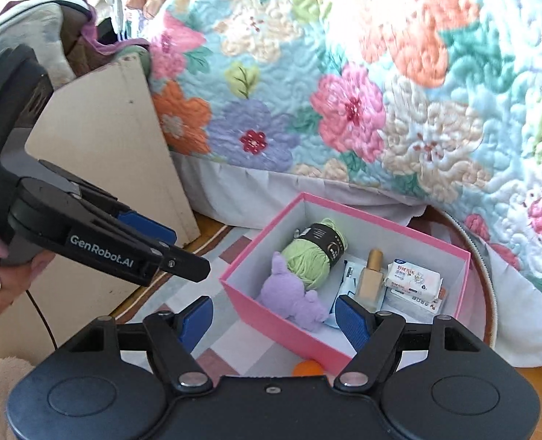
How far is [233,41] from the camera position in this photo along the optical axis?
0.35m

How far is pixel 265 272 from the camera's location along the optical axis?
0.38 m

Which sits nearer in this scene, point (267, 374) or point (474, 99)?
point (474, 99)

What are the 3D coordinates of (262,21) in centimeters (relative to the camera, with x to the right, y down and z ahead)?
(-1.4, -30.3, 33.4)

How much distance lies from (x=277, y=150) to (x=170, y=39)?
0.26m

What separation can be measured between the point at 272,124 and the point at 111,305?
1.407 feet

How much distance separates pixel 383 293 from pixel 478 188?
18.9cm

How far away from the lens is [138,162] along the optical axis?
0.37 m

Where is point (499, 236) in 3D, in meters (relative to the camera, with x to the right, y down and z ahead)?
(0.251, 0.013, 0.222)

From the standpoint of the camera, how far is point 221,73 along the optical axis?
1.188 ft

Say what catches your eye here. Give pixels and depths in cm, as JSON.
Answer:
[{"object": "beige panel", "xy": [105, 132], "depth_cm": 31.5}, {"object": "box", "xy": [295, 337], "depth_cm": 27.8}]

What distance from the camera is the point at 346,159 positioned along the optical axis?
0.39 meters

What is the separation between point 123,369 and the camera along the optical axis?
5.4 centimetres

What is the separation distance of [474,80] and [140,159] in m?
0.43

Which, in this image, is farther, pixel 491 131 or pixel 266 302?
pixel 266 302

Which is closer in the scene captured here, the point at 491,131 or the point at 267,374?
the point at 491,131

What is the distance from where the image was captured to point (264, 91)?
14.79 inches

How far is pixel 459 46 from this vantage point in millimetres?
156
